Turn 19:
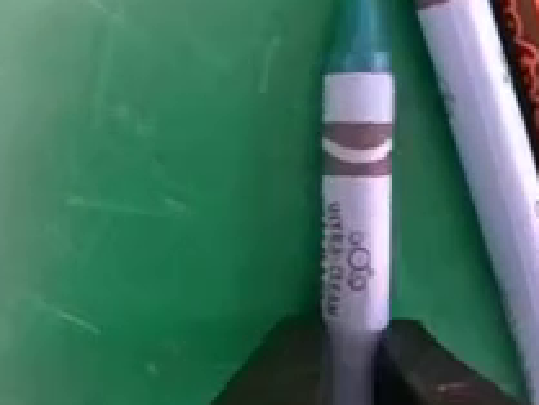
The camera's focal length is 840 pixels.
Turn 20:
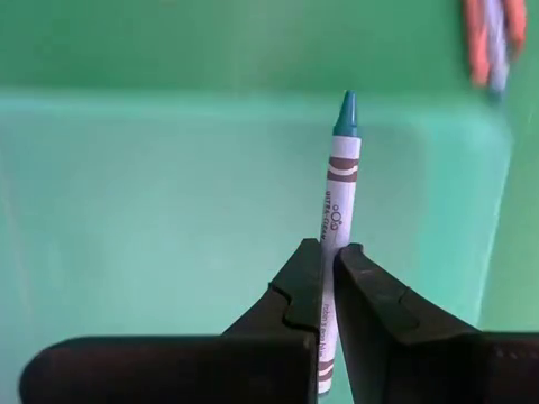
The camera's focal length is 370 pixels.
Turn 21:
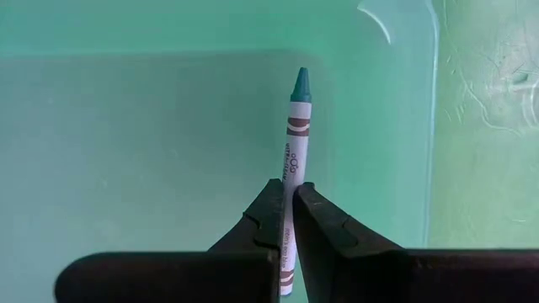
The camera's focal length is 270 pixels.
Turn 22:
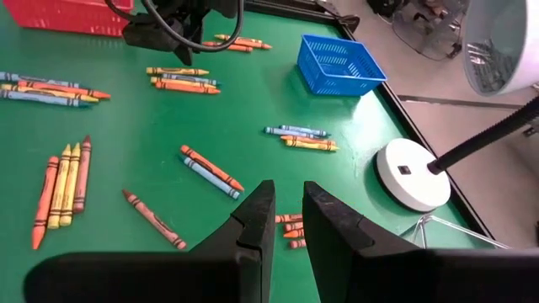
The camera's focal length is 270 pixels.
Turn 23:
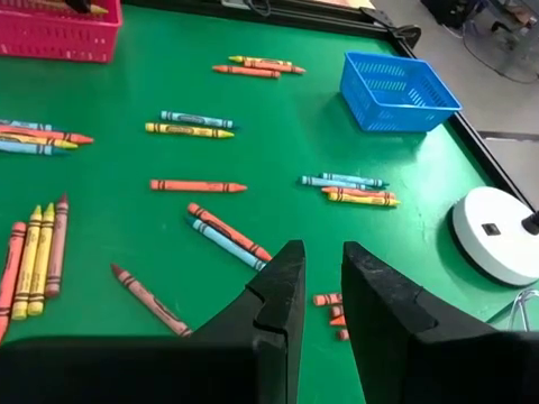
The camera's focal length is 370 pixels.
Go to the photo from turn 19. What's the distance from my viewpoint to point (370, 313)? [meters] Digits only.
0.096
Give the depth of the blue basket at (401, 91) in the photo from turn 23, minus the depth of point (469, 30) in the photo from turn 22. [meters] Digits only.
0.230
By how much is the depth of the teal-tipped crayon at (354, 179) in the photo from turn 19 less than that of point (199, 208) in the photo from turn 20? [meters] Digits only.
0.119
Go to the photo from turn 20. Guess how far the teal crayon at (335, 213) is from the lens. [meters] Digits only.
0.099
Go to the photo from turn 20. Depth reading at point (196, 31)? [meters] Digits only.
0.189
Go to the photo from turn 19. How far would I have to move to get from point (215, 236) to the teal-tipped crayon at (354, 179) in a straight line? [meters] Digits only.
0.017
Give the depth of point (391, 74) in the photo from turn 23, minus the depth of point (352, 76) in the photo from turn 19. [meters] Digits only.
0.452
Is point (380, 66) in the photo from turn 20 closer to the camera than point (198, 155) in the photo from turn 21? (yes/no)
No
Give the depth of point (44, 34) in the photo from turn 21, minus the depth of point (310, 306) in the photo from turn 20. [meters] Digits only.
0.058
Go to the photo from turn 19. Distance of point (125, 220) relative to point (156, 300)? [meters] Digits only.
0.010
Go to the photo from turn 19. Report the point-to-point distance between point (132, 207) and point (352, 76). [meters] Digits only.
0.028
